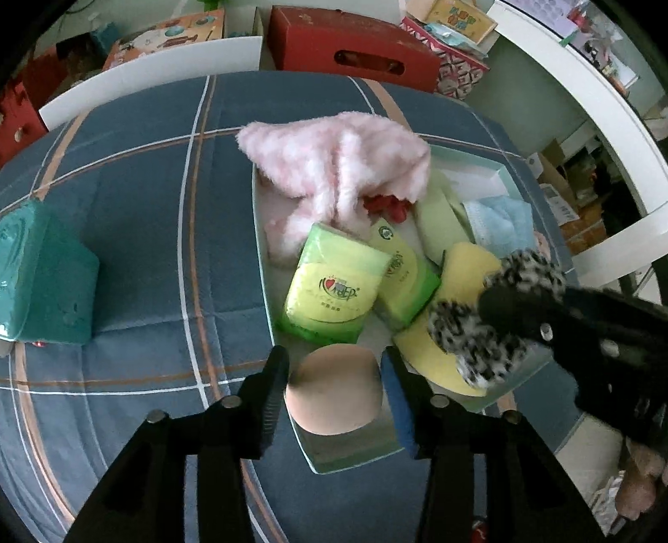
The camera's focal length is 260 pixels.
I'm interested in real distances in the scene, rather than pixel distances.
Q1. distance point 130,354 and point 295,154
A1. roughly 0.163m

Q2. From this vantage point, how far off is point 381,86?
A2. roughly 0.312m

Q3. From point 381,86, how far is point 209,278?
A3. roughly 0.358m

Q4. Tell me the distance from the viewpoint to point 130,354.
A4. roughly 0.125m

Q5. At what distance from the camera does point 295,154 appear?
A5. roughly 0.132m

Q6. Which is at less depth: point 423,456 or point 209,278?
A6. point 423,456

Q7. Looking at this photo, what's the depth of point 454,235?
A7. roughly 0.200m

